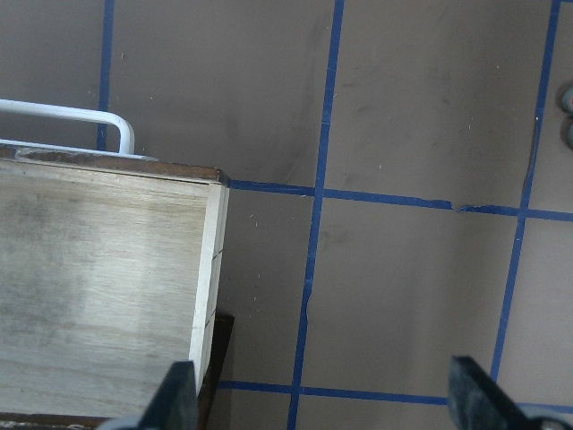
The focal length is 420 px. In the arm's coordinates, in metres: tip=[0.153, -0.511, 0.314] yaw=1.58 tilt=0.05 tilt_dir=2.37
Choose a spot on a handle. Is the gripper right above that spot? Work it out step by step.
Handle: pixel (12, 107)
Where the gripper would land: (291, 248)
Gap right in the picture ≈ -0.211 m
Gap up in the picture ≈ 0.135 m
Picture right, in the arm's axes = (cos(yaw), sin(yaw)) = (cos(1.58), sin(1.58)) = (-0.009, 1.000)
Picture up, in the arm's axes = (-sin(yaw), cos(yaw)) = (-1.000, -0.009)
Move = gap right × picture right + gap up × picture up = -0.211 × (-0.009, 1.000) + 0.135 × (-1.000, -0.009) = (-0.133, -0.212) m
New position = tip + move = (0.153, -0.511) + (-0.133, -0.212) = (0.020, -0.723) m
Distance to move = √((-0.133)² + (-0.212)²) = 0.250 m
Lined up (within 0.02 m)? 0.250 ≥ 0.02, so no
